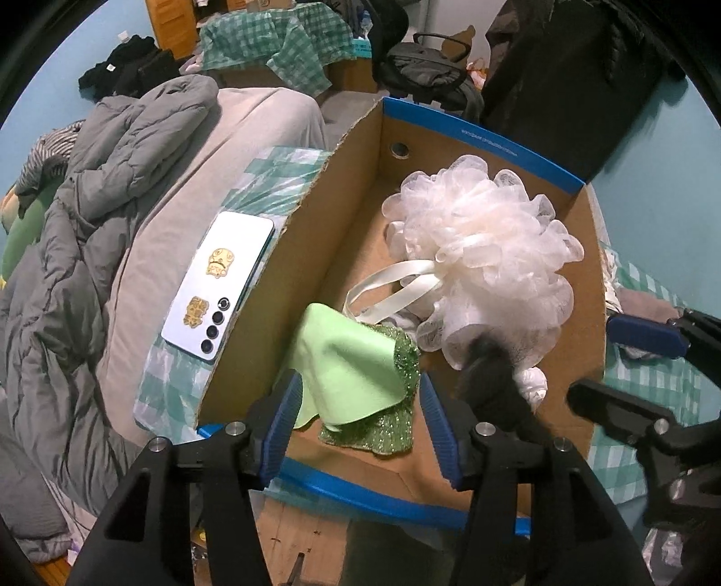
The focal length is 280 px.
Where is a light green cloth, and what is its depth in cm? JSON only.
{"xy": [344, 361], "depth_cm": 17.8}
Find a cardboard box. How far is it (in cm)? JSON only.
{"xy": [331, 243], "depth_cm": 23.0}
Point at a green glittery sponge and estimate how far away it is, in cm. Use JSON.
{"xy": [386, 432], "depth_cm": 19.2}
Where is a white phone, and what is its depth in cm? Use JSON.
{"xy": [226, 259], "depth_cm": 25.5}
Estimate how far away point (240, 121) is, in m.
0.708
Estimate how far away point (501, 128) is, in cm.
75.9
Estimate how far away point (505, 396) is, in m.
0.149
